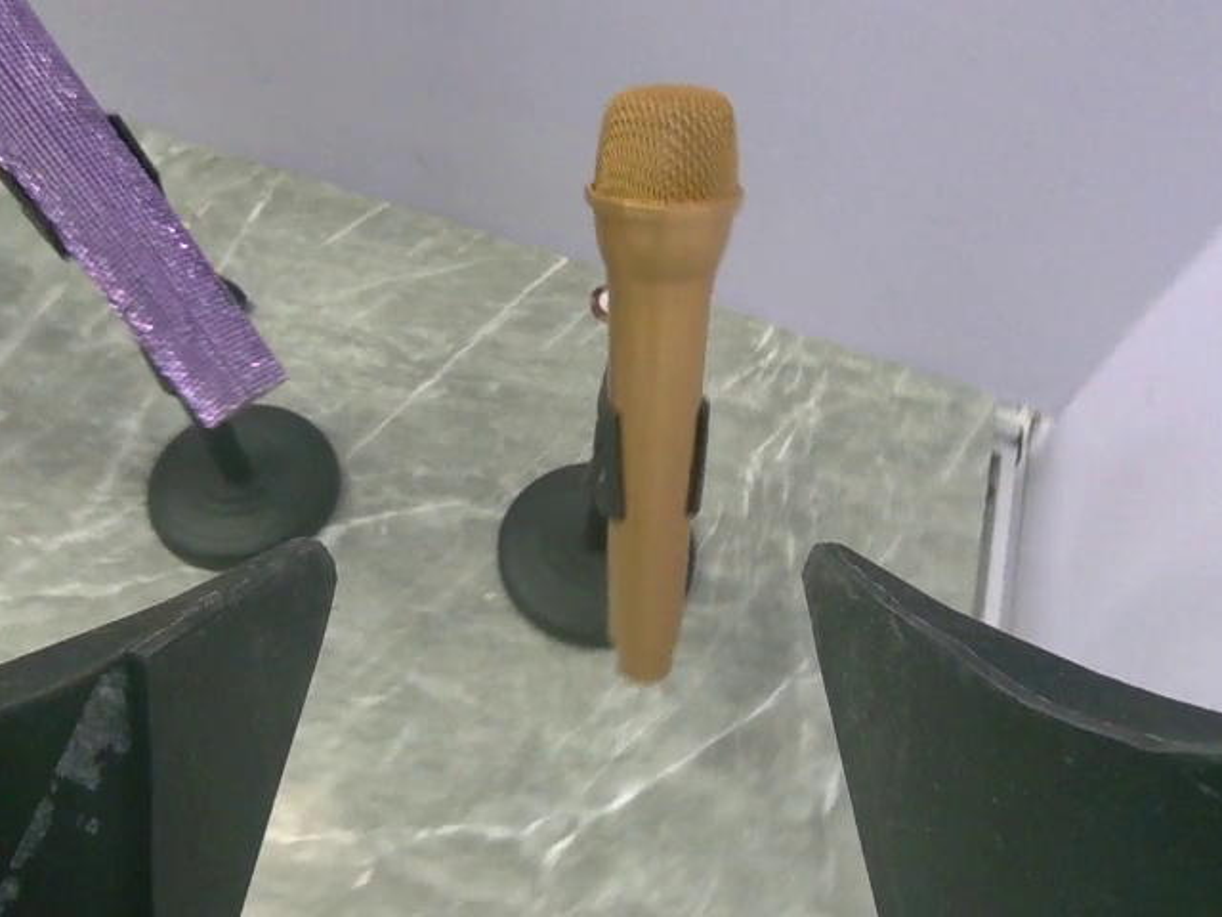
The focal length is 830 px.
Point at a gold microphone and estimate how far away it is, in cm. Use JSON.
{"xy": [661, 195], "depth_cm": 24.7}
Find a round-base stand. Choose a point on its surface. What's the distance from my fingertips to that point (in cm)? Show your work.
Where the fingertips would meet: pixel (563, 559), depth ≈ 14.9 cm
Round-base stand: pixel (554, 530), depth ≈ 47.8 cm
Forward = object depth - fingertip depth = 47.8 - 14.9 = 32.9 cm
Right of the fingertips ≈ -1.8 cm
Down from the fingertips ≈ 2.5 cm
Total distance = √(forward² + right² + down²) = √(32.9² + (-1.8)² + 2.5²) = 33.0 cm
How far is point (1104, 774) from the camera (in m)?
0.062
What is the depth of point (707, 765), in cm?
42.7
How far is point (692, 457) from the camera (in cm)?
30.3
